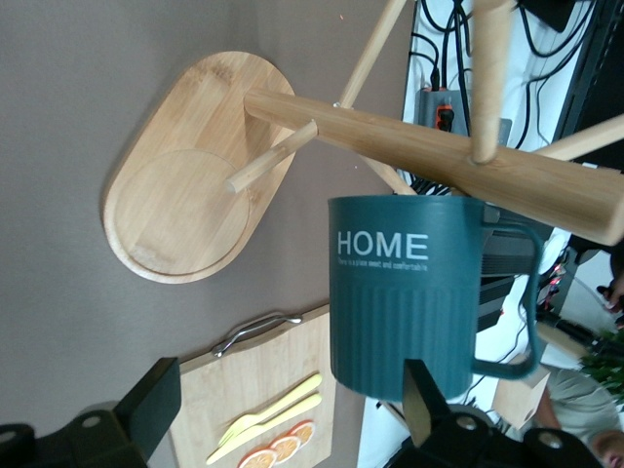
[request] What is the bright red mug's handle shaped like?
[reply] The mug is teal, not red.
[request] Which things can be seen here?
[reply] There is a mug, a wooden rack with pegs, an oval wooden tray, a board with a metal handle, yellow cutlery, orange slices, cables and black gripper fingers.
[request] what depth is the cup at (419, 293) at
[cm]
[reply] I'd say 17.1 centimeters.
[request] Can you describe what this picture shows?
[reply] A robot gripper is close to a teal mug next to a wooden peg rack, with wooden boards on a grey surface and cables in the background.
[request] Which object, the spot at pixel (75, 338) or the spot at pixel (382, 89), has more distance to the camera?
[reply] The spot at pixel (382, 89) lies farther out.
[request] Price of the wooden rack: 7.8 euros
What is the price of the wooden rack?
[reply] The wooden rack costs 7.8 euros.
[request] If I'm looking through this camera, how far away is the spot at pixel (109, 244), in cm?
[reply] The spot at pixel (109, 244) sits about 31.6 centimeters away.
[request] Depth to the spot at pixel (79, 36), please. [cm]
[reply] Maybe 25.2 centimeters.
